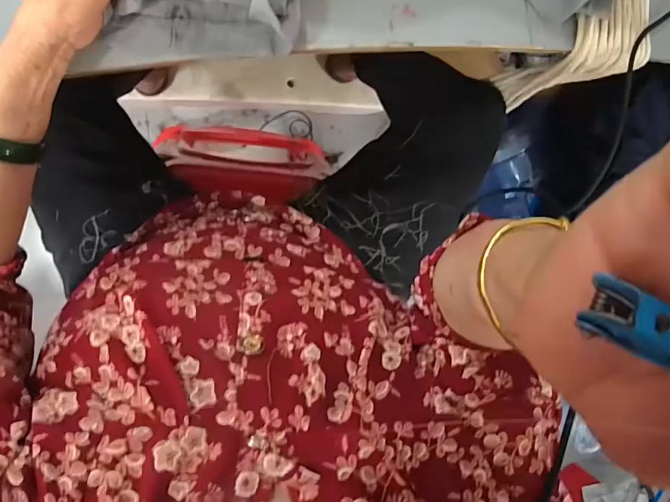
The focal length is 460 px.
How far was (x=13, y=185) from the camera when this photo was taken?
0.24 metres

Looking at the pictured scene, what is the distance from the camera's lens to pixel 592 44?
326 mm

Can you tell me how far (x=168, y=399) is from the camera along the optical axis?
0.734 feet

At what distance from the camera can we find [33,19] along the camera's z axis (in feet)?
0.61

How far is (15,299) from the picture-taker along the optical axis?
0.876 feet

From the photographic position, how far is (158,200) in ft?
1.46
